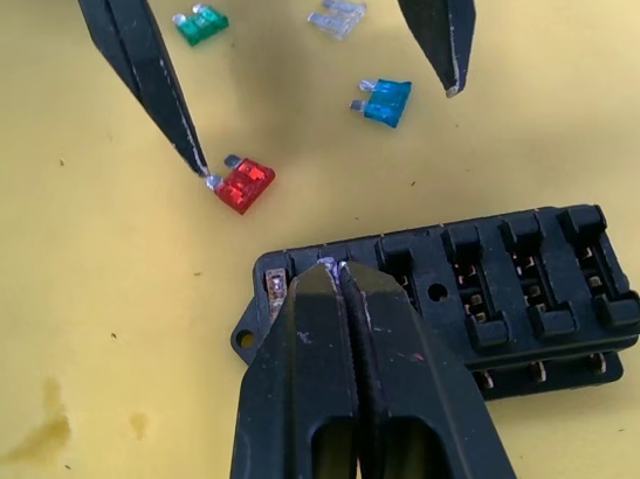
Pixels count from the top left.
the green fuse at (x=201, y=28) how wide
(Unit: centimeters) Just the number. 1.8
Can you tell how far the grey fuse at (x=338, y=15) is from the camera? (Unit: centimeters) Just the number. 18.7
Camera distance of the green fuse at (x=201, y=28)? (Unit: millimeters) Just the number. 183
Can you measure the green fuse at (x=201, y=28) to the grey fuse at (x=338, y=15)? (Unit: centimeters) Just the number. 5.7
